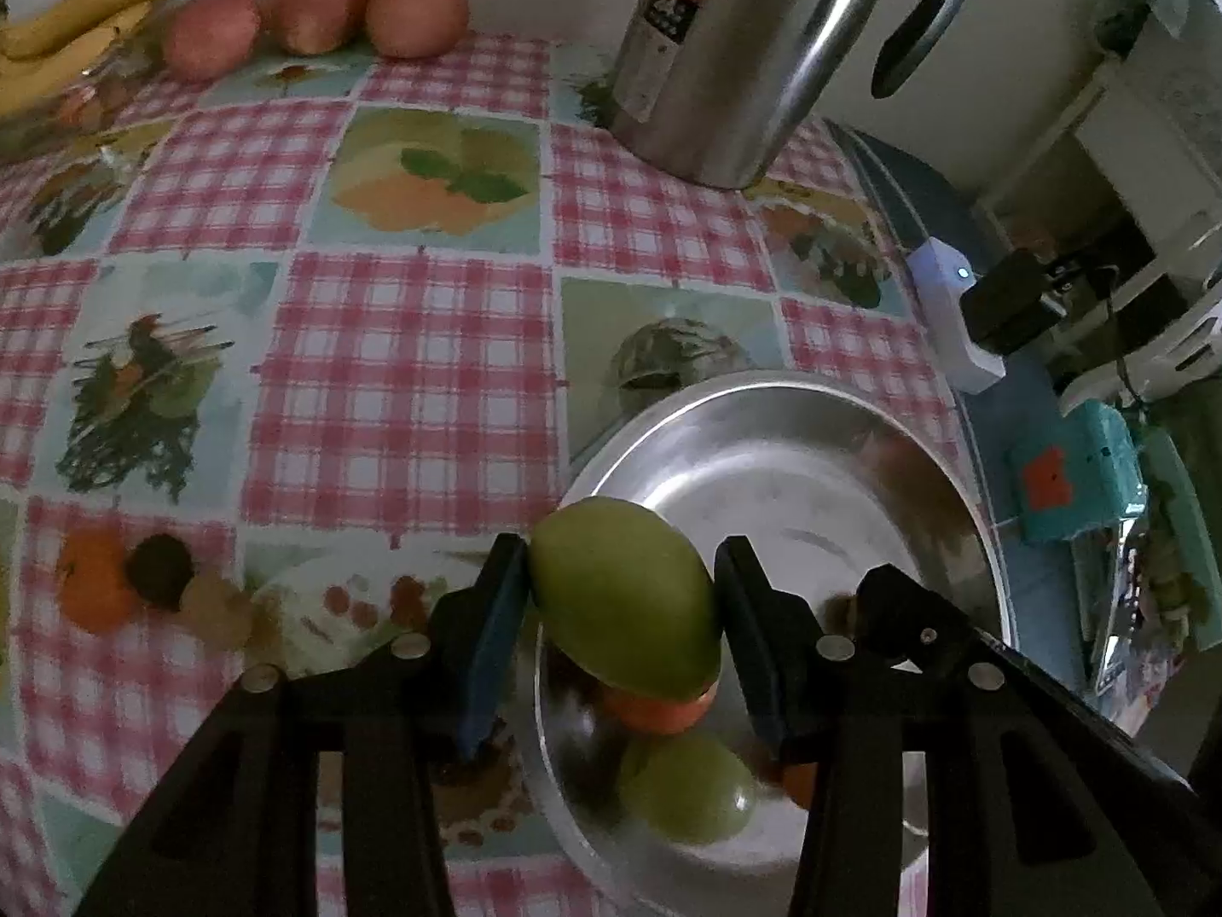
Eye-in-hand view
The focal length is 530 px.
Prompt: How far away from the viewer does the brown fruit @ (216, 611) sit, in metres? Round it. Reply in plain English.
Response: The brown fruit @ (216, 611) sits 0.12 metres from the camera.

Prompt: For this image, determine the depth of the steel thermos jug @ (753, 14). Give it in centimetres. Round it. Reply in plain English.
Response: Seen from the camera, the steel thermos jug @ (753, 14) lies at a depth of 21 centimetres.

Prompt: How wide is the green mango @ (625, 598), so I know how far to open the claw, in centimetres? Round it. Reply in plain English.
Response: The green mango @ (625, 598) is approximately 4 centimetres in width.

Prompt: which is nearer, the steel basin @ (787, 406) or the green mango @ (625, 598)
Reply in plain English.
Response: Comparing the steel basin @ (787, 406) with the green mango @ (625, 598), the nearer to the camera is the green mango.

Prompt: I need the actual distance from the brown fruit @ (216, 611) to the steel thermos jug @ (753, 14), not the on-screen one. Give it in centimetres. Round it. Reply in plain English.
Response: The distance separating the brown fruit @ (216, 611) and the steel thermos jug @ (753, 14) is roughly 34 centimetres.

